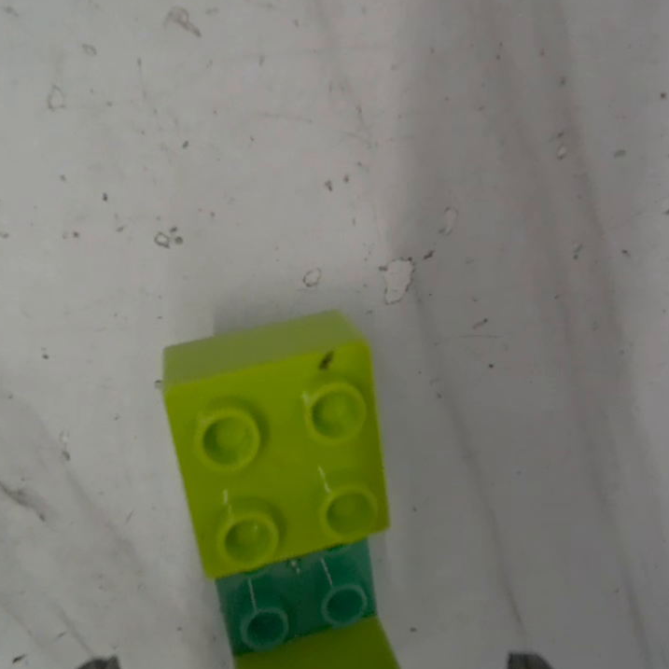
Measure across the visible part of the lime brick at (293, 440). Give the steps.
True size ≈ 3.1 cm
Edge pixels: (179, 466), (377, 421)
Size in the image = sqrt((377 - 179)^2 + (466 - 421)^2) = 203 px
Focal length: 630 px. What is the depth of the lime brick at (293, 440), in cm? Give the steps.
Distance from the camera = focal length * true size / size in the image = 630 * 3.1 / 203 = 9.6 cm
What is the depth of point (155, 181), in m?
0.118
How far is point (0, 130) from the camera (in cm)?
11.1
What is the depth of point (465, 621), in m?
0.163
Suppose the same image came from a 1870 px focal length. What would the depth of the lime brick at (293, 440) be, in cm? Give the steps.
Distance from the camera = focal length * true size / size in the image = 1870 * 3.1 / 203 = 28.6 cm
